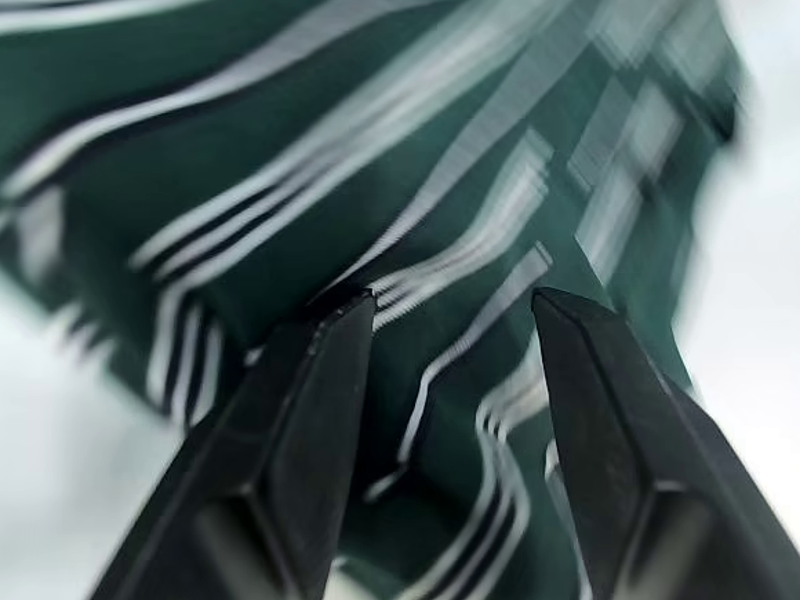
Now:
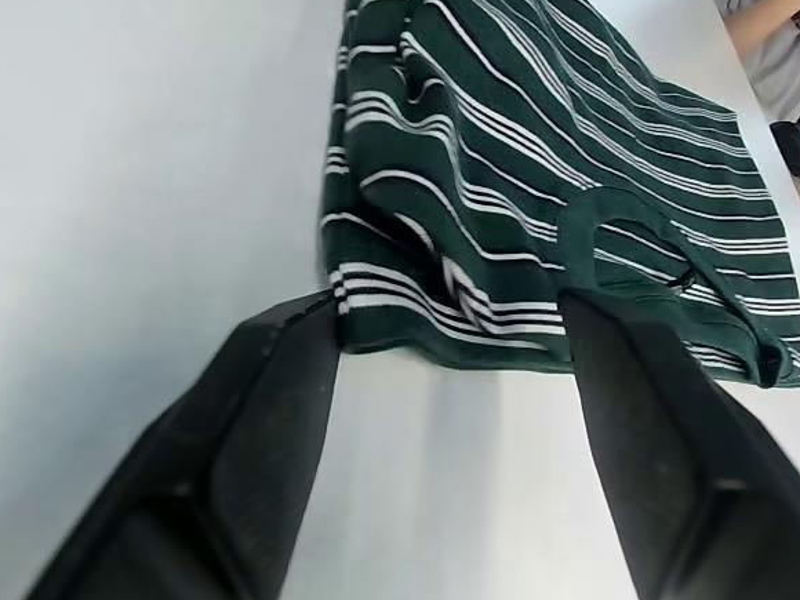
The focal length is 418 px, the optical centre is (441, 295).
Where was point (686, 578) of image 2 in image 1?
on the gripper
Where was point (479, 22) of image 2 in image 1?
out of view
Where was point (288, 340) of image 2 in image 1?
on the gripper
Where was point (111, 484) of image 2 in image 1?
on the gripper
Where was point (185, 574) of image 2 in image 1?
on the gripper
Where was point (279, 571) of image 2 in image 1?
on the gripper
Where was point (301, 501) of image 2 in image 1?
on the gripper
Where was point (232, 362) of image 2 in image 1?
on the gripper
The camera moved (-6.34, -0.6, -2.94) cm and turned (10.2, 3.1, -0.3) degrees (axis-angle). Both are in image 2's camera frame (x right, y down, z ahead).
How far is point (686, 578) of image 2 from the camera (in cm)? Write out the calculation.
Match in image 1: it moves with the camera, so can't triangulate
Depth by eye ~ 5.7 cm
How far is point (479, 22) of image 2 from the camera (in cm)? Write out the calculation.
Match in image 1: out of view, so can't triangulate
Depth by eye ~ 15.8 cm
